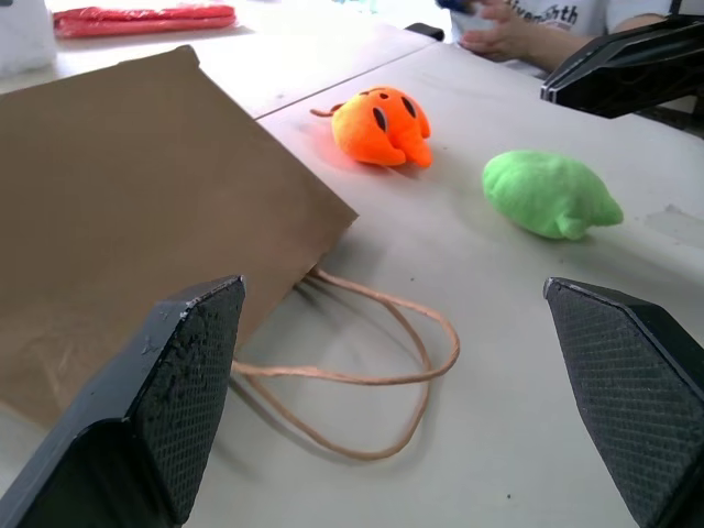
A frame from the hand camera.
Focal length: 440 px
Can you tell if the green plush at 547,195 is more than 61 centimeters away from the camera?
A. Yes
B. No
B
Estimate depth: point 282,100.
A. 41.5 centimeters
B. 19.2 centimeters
A
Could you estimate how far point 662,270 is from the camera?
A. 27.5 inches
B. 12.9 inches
B
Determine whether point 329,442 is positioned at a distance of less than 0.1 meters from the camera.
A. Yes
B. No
B
